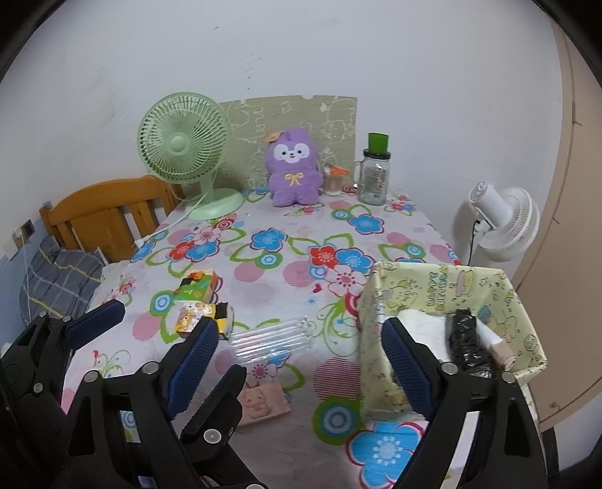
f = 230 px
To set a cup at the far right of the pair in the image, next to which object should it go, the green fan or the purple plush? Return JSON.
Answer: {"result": "the purple plush"}
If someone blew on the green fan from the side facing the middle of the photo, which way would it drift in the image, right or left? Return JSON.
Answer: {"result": "left"}
